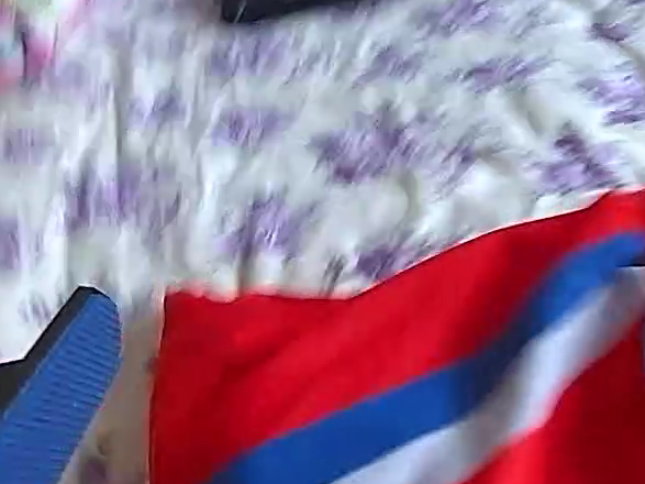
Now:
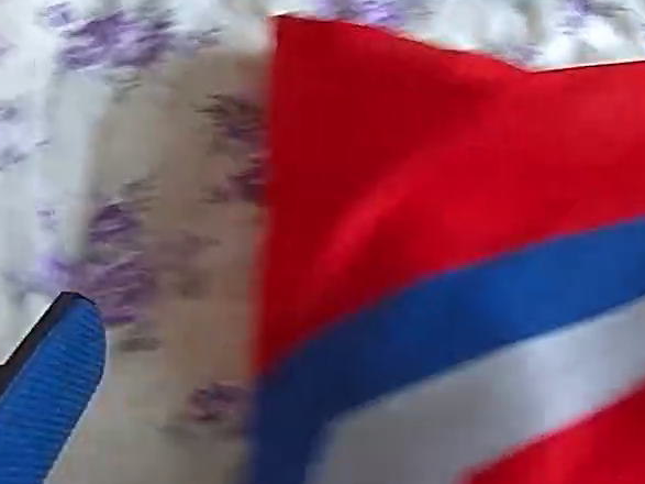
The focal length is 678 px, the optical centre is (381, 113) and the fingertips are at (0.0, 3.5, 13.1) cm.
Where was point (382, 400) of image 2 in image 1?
out of view
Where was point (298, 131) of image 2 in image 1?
[174, 396]
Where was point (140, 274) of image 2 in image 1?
out of view
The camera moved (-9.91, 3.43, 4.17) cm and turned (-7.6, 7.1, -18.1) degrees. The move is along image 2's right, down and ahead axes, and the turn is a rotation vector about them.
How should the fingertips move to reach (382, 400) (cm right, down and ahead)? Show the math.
In image 1: out of view, so can't triangulate
Depth by eye ≈ 11.5 cm
Right of the camera ≈ 0.0 cm
Down from the camera ≈ 5.2 cm
From the fingertips = (right, down, depth) − fingertips = (0.0, 5.2, 11.5) − (0.0, 3.5, 13.1) = (0.0, 1.7, -1.6) cm
Between the fingers? maybe
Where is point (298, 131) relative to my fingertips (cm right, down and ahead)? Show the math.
In image 1: (174, 396)
Lens distortion: too large to triangulate
Depth by eye ≈ 17.1 cm
Right of the camera = (x − centre x) × depth ÷ focal length = (298 − 381) × 17.1 ÷ 678 = -2.1 cm
Down from the camera = (y − centre y) × depth ÷ focal length = (131 − 113) × 17.1 ÷ 678 = 0.5 cm
From the fingertips = (right, down, depth) − fingertips = (-2.1, 0.5, 17.1) − (0.0, 3.5, 13.1) = (-2.1, -3.0, 4.0) cm
Between the fingers? no
